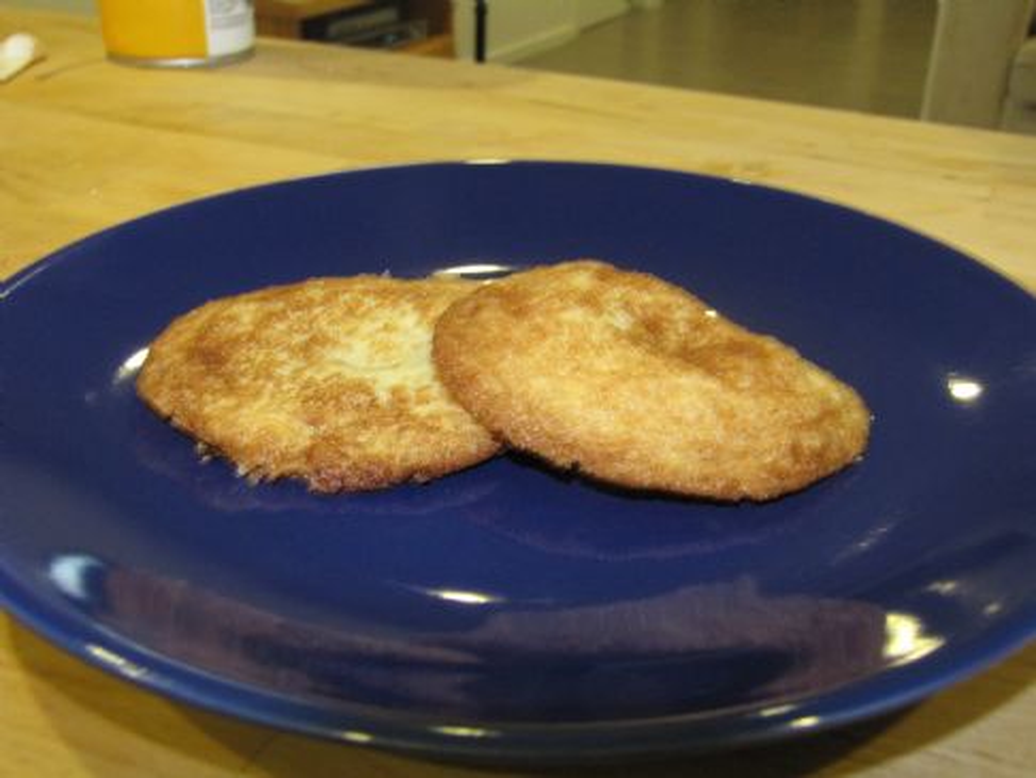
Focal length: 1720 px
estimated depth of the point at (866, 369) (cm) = 35.5
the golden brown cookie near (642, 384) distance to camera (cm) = 32.0
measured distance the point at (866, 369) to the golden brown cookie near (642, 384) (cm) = 6.0
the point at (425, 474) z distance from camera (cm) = 32.2
